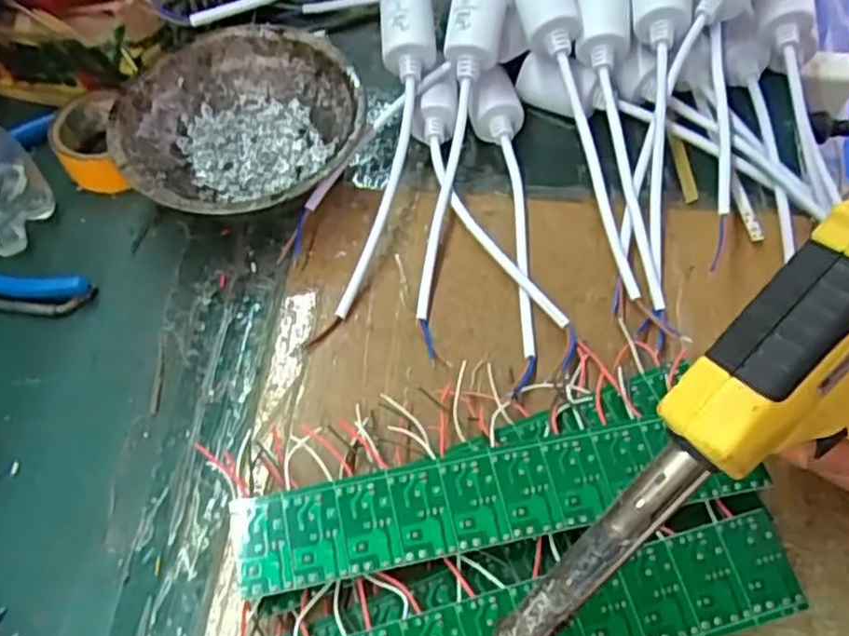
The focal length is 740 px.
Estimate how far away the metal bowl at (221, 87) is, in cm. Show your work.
Opposite edges: (108, 119), (365, 119)
True span ≈ 13.4 cm
Span in pixels = 365 - 108 = 257 px
Depth = focal length · true span / span in pixels = 740 · 13.4 / 257 = 38.6 cm
